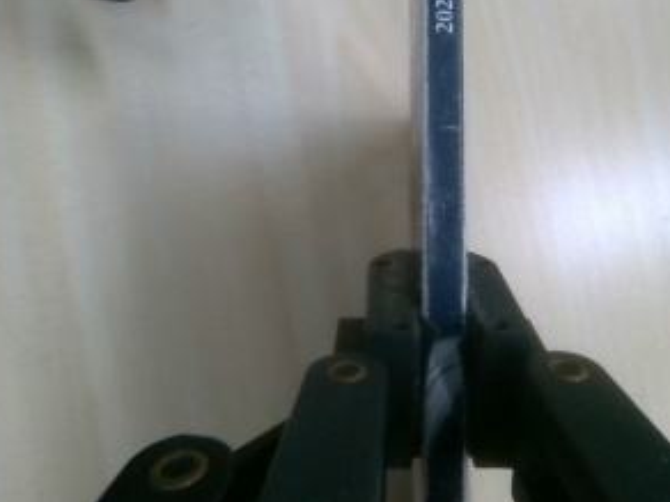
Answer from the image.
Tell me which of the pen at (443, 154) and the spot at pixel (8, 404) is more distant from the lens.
The spot at pixel (8, 404) is further away.
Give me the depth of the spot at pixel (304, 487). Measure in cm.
It's about 5 cm away.
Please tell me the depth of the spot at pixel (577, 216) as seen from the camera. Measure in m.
Roughly 0.31 m.
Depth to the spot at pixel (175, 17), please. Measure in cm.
22 cm.
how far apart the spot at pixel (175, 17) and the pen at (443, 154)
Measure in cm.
Looks like 19 cm.
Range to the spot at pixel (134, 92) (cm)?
21 cm or so.
